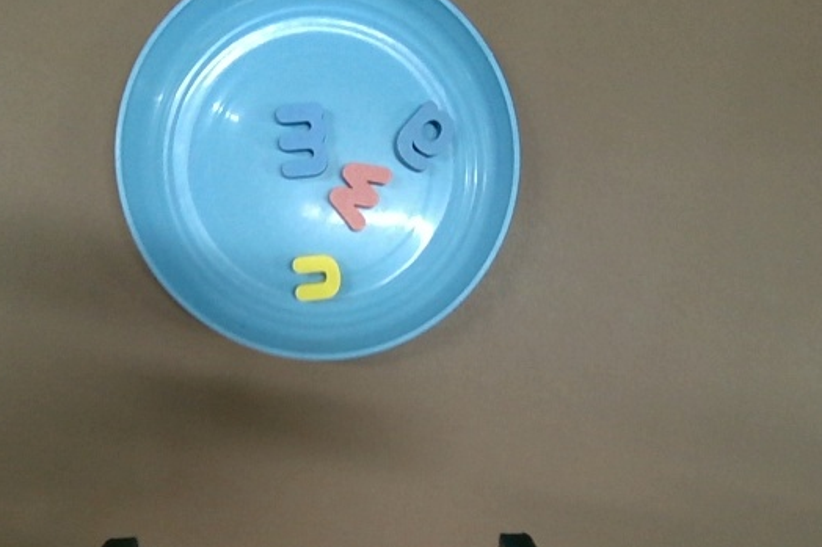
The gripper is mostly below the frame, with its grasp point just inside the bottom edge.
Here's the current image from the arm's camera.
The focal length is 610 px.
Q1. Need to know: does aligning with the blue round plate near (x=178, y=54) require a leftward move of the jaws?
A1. yes

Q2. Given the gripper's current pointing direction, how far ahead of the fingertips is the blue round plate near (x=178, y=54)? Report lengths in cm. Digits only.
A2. 15.2

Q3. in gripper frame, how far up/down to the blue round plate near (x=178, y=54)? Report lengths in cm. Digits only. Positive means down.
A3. -17.4

